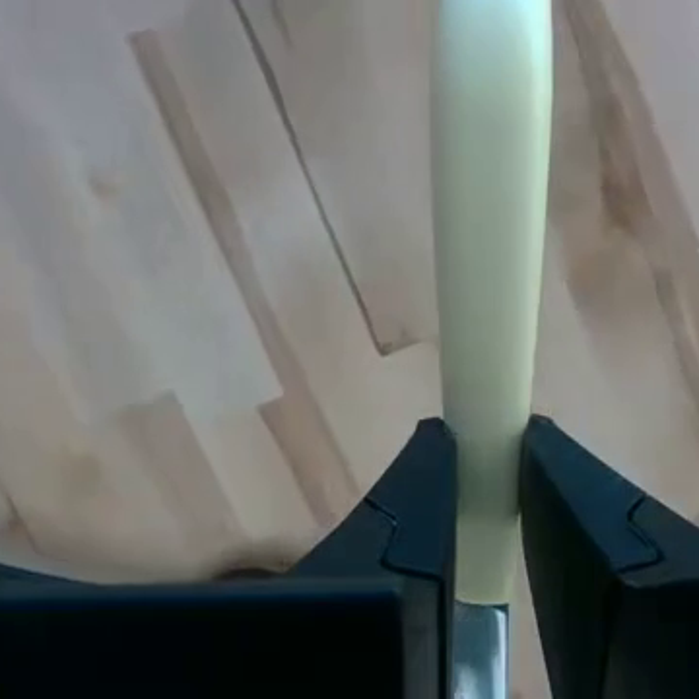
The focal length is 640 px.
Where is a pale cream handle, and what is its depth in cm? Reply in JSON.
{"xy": [492, 32], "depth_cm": 9.3}
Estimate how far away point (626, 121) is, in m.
0.262
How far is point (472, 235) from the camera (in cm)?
9.8
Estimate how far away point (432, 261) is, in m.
0.268
